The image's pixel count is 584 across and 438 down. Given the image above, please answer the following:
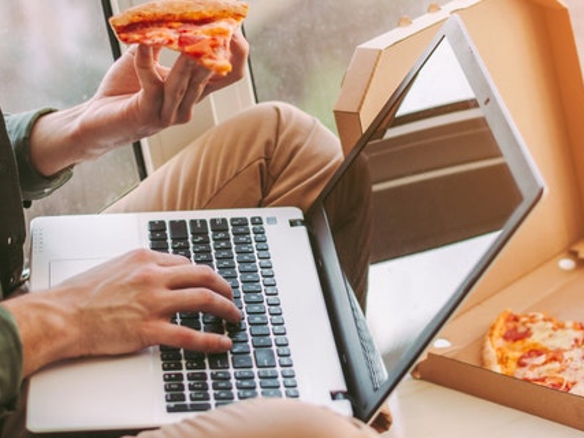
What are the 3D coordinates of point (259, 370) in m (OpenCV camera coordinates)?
(-0.03, 0.16, 1.27)

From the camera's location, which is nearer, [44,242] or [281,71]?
[44,242]

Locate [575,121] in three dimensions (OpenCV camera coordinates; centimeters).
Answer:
(49, -17, 207)

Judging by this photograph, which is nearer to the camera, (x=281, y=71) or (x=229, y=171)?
(x=229, y=171)

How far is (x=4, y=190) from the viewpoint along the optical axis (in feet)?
4.92

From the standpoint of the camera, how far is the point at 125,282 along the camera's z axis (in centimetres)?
131

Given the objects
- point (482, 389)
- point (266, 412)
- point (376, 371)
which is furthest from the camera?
point (482, 389)

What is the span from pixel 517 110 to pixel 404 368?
0.92 m

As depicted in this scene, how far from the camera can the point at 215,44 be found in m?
1.50

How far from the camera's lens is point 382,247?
1.42 meters

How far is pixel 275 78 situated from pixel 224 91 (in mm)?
129

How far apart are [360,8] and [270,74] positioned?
21 centimetres

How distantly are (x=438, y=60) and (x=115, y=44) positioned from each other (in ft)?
2.32

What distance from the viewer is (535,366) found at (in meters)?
1.79

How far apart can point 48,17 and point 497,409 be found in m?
0.93

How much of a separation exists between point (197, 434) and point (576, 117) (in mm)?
1197

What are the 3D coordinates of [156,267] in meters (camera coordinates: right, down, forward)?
(-0.15, 0.05, 1.34)

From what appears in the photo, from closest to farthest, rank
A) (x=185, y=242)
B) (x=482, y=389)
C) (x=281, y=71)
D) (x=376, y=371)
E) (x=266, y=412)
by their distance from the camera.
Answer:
1. (x=266, y=412)
2. (x=376, y=371)
3. (x=185, y=242)
4. (x=482, y=389)
5. (x=281, y=71)

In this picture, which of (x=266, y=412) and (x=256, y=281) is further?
(x=256, y=281)

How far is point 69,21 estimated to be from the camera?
198 centimetres

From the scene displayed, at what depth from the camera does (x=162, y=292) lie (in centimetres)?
130

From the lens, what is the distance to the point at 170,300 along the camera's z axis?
1.30 metres

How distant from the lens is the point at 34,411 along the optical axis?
120 centimetres
